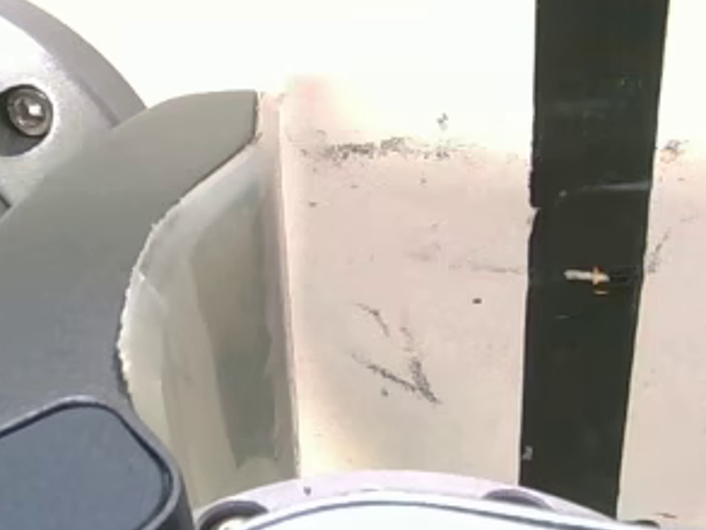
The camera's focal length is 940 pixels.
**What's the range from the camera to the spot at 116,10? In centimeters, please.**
Around 16.5 cm.

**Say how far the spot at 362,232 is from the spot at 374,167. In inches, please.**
Around 0.6 in.

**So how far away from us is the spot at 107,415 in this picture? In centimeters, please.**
Around 7.3 cm.

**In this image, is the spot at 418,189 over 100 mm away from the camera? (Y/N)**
Y.

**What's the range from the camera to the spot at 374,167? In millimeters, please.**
Around 173 mm.

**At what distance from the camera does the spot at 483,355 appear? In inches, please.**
Around 7.5 in.

